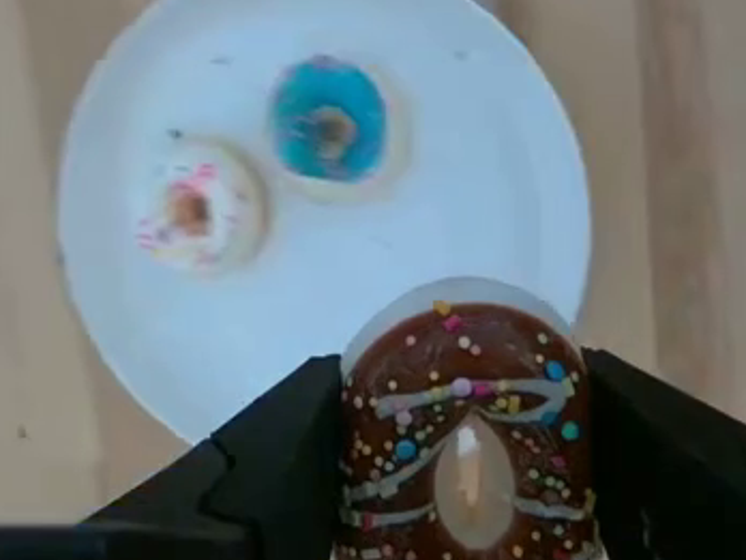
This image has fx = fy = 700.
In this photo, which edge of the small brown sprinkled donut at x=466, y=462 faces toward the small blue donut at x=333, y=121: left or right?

left

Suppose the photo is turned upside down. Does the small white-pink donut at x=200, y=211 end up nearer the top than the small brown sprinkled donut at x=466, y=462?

no

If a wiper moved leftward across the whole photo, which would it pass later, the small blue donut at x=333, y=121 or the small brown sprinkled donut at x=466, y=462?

the small blue donut

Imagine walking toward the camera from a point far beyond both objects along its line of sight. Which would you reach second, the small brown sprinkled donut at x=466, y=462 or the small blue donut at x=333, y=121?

the small brown sprinkled donut

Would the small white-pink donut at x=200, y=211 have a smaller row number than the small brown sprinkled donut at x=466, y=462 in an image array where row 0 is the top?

yes

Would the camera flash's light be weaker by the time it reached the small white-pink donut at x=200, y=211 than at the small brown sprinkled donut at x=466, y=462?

yes

